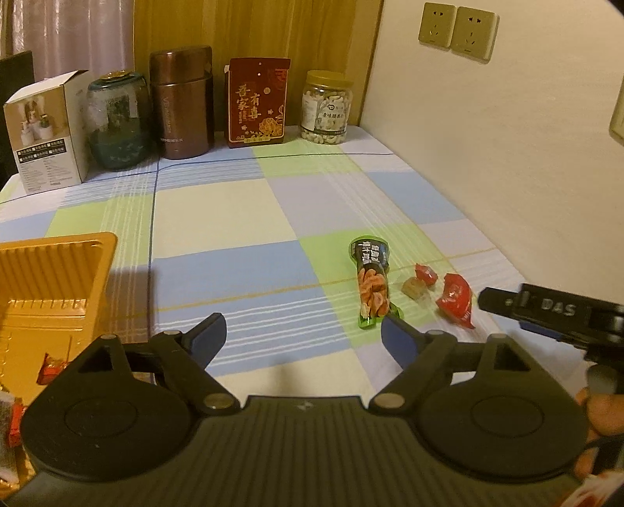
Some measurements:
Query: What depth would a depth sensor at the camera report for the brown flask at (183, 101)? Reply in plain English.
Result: The brown flask at (183, 101) lies at roughly 402 millimetres from the camera.
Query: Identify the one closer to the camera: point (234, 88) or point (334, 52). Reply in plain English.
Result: Depth-wise, of point (234, 88) and point (334, 52), the nearer is point (234, 88).
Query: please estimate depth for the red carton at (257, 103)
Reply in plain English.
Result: The red carton at (257, 103) lies at roughly 459 millimetres from the camera.
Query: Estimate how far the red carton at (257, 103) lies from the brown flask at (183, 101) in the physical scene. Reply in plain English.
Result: The straight-line distance between the brown flask at (183, 101) and the red carton at (257, 103) is 129 millimetres.
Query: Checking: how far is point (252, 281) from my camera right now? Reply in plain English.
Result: The camera is separated from point (252, 281) by 287 millimetres.
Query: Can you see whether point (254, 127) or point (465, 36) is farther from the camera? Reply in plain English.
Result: Between point (254, 127) and point (465, 36), the one lying at greater depth is point (254, 127).
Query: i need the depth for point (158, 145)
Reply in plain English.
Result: Along the camera's viewing axis, point (158, 145) is 455 millimetres out.
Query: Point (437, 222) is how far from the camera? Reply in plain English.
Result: From the lens, point (437, 222) is about 400 millimetres away.
